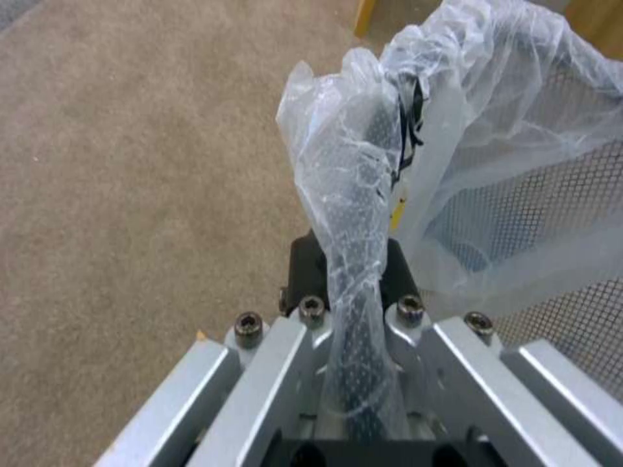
**The spot at pixel (565, 104) — depth, in millimeters? Roughly is fine.**
Roughly 151mm

**camera to the spot at pixel (98, 243) distance pls
Answer in millimeters. Roughly is fine.**
Roughly 369mm

**Which is the far one, the spot at pixel (586, 261) or the spot at pixel (53, 252)?**
The spot at pixel (53, 252)

**How far does the spot at pixel (549, 120) lie from the point of view of this shot, in millimeters? Roughly is fine.**
Roughly 156mm

**How far would I have to move to get from the spot at pixel (53, 252) to the spot at pixel (549, 120) in a straight line, in millimeters? Roughly is fine.**
Roughly 458mm

**Guess how far the spot at pixel (165, 125) is from the lens. Answer in millimeters. Roughly is fine.**
Roughly 479mm

**Estimate the camera's range to the spot at pixel (51, 168). Answer in millimeters. Roughly is fine.**
Roughly 393mm

